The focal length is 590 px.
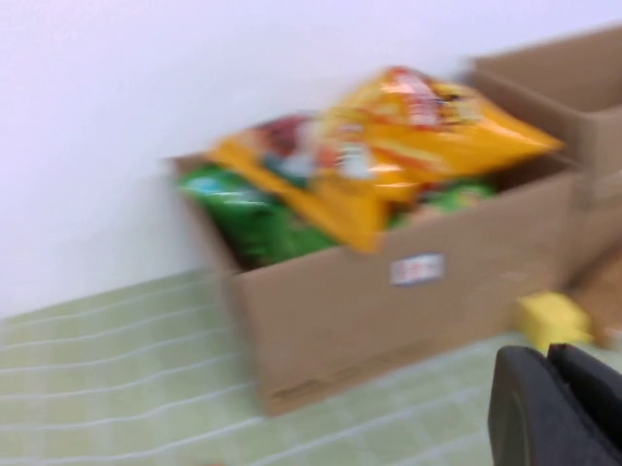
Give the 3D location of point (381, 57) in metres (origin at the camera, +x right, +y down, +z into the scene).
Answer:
(0.077, -0.191, 0.613)

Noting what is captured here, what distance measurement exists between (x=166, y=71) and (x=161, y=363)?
0.898 ft

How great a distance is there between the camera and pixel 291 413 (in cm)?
48.5

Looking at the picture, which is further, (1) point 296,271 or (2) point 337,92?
(2) point 337,92

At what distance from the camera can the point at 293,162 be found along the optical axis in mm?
467

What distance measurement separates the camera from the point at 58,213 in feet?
1.923

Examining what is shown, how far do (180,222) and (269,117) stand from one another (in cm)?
14.8

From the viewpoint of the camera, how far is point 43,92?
1.727 feet

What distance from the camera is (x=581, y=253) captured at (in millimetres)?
557

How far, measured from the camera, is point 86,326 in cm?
60.4

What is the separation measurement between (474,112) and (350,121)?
0.102 metres

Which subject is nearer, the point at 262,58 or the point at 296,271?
the point at 296,271

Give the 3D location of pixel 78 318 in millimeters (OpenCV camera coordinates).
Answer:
(-239, 82, 616)

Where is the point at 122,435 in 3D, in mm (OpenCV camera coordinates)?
(-151, 160, 485)

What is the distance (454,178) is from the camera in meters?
0.488

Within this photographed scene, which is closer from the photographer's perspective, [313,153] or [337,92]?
[313,153]

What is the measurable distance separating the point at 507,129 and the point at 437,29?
0.195 metres

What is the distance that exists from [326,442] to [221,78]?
348 millimetres

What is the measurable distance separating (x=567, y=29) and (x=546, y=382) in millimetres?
687

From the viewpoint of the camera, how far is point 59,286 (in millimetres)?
628

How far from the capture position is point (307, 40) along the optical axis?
579 millimetres
